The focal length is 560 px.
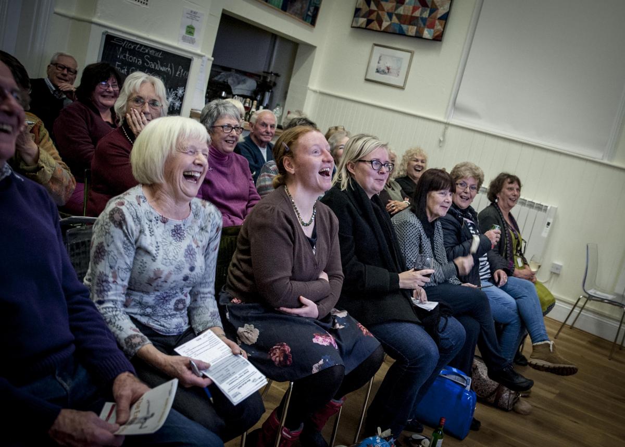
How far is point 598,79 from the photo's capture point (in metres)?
5.62

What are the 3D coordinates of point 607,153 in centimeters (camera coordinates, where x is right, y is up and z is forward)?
(295, 70, 560)

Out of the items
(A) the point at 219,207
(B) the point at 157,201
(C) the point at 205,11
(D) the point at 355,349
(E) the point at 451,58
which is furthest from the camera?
(E) the point at 451,58

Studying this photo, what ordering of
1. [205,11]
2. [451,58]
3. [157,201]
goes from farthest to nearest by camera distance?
1. [451,58]
2. [205,11]
3. [157,201]

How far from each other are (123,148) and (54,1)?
214 centimetres

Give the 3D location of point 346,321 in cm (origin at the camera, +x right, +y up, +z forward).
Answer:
(13, -39, 221)

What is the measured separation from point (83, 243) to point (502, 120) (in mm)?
5331

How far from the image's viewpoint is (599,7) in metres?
5.56

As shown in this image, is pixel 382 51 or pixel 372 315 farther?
pixel 382 51

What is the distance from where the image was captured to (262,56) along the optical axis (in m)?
7.07

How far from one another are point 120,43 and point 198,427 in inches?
145

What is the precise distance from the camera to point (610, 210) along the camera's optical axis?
5.59 metres

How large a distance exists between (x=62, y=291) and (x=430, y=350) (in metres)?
1.59

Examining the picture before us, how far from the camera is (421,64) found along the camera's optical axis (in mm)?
6543

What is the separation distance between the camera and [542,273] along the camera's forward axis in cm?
596

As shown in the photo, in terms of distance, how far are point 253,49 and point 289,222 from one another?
17.7 feet

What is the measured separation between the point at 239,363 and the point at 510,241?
2953 mm

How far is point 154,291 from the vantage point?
1611 millimetres

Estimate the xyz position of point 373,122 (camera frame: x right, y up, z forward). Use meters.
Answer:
(0.75, 1.23, 6.82)

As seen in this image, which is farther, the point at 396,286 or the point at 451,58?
the point at 451,58

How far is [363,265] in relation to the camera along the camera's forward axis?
2.45 meters

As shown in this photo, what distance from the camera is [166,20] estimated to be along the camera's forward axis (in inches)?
183

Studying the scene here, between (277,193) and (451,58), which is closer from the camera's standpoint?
(277,193)
